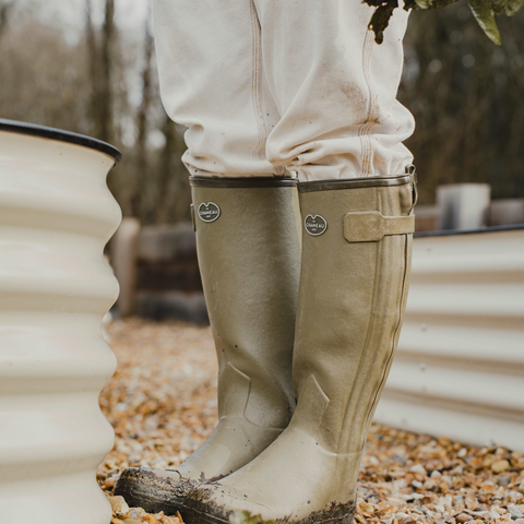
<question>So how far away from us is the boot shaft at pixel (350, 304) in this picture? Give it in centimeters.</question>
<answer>103.8 cm</answer>
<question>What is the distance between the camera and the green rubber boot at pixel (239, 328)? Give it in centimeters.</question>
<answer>116.3 cm</answer>
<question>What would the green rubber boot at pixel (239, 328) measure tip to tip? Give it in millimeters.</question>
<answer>442 mm</answer>
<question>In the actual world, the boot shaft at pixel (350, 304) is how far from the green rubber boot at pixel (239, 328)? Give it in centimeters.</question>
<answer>18.4 cm</answer>
